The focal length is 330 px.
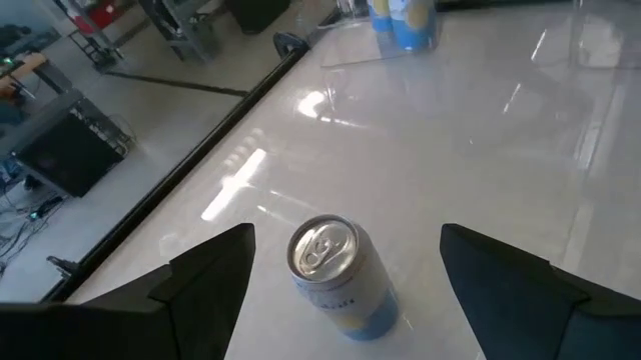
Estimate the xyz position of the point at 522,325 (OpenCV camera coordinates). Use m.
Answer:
(0.043, 0.031, 0.070)

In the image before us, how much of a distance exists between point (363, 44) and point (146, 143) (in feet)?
7.94

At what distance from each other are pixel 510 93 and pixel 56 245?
2.66 metres

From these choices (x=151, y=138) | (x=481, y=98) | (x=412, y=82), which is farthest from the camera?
(x=151, y=138)

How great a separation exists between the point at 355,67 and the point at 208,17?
3620 mm

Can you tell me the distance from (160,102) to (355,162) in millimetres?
3077

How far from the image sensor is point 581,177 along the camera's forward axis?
319mm

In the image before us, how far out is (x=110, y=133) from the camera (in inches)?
99.76

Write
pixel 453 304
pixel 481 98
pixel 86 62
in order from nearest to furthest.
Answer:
1. pixel 453 304
2. pixel 481 98
3. pixel 86 62

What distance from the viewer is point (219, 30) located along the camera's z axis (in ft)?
12.06

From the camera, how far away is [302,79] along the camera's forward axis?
0.65 metres

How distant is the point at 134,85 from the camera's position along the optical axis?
11.439 ft

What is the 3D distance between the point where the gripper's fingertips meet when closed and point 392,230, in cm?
26.0

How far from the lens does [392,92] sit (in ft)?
1.70

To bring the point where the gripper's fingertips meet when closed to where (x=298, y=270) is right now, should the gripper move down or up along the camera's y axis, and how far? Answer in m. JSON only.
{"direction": "down", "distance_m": 0.042}

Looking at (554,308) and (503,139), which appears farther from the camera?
(503,139)

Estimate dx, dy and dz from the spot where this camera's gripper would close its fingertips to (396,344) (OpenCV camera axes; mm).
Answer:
(55, 124, 176)

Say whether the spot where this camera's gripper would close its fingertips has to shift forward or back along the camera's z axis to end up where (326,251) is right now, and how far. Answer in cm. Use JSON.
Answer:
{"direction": "forward", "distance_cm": 11.7}

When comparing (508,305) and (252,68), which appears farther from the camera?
(252,68)

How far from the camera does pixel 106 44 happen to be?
372.1cm

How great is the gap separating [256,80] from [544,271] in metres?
2.73

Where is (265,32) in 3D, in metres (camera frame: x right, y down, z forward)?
(-0.577, -1.521, 3.263)

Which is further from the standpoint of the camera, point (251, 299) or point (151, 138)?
point (151, 138)

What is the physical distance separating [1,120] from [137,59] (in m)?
1.98

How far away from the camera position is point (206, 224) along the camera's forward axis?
479mm

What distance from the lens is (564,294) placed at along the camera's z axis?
0.200 ft

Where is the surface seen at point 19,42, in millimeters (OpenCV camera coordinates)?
(-3124, -1445, 3311)
